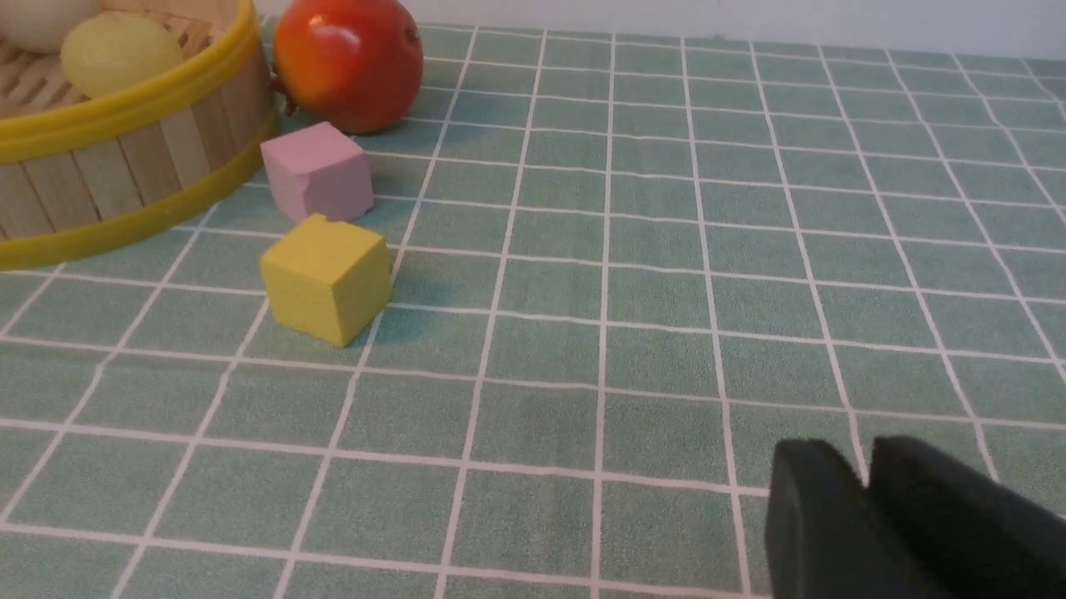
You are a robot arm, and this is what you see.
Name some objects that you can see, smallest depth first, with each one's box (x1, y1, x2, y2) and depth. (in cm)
yellow cube: [261, 214, 392, 347], 28.5 cm
round wooden basket: [0, 0, 279, 270], 32.1 cm
pink cube: [261, 122, 374, 223], 34.1 cm
pale yellow potato: [61, 12, 183, 98], 37.0 cm
red apple: [274, 0, 424, 135], 38.2 cm

